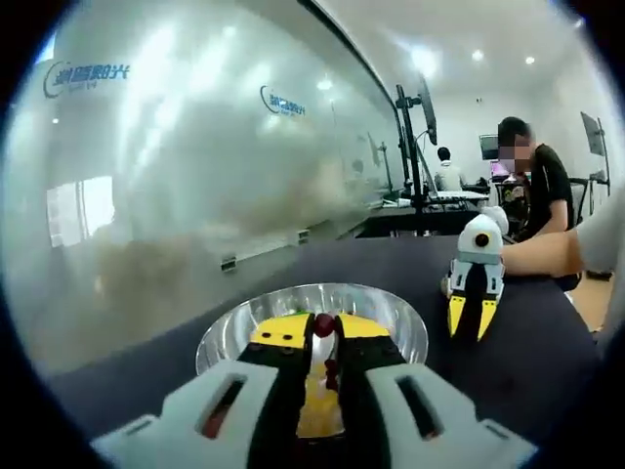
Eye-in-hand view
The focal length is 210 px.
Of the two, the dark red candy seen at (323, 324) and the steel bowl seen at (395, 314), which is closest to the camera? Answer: dark red candy
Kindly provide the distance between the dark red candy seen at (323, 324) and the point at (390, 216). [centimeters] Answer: 121.9
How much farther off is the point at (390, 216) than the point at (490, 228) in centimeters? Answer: 102.7
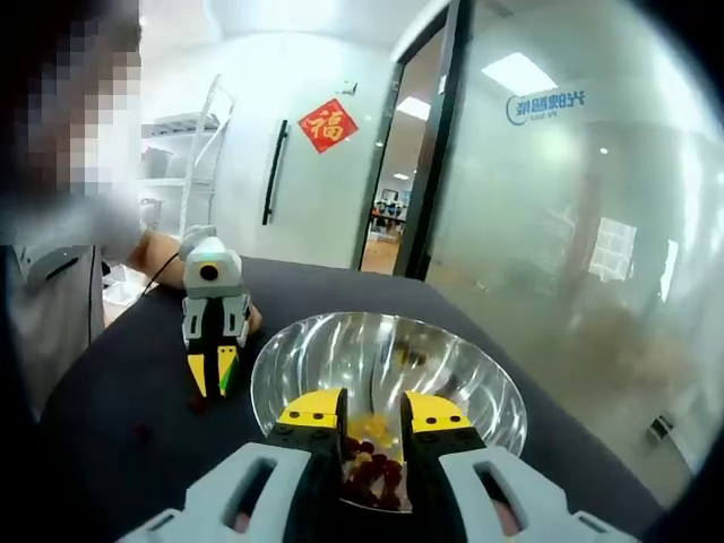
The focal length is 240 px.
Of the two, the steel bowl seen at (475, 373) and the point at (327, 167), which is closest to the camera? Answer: steel bowl seen at (475, 373)
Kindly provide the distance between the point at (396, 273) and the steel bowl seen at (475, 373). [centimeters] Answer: 73.5
